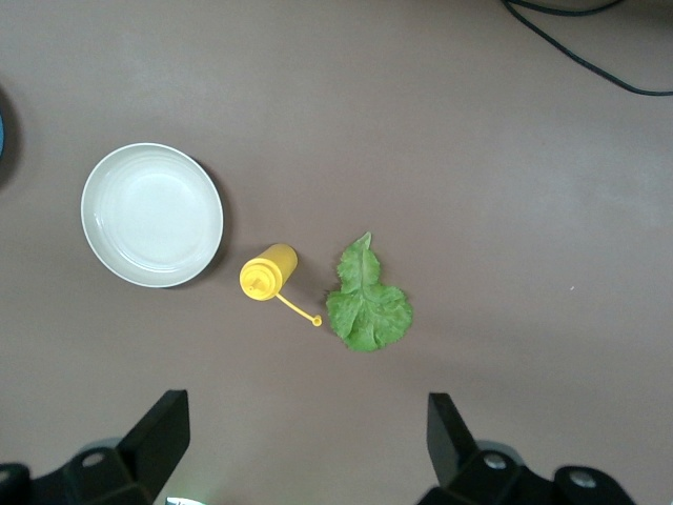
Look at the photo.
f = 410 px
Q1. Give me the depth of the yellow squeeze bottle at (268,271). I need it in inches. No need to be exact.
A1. Roughly 17 in from the viewpoint.

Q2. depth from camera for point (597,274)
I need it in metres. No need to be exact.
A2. About 0.57 m from the camera.

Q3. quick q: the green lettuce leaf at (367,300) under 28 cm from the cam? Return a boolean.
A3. false

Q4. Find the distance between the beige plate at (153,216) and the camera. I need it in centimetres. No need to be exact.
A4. About 58 cm from the camera.

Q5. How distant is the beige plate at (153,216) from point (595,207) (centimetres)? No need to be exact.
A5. Around 62 cm, point to point.

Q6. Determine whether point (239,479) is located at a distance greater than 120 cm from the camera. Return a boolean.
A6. false

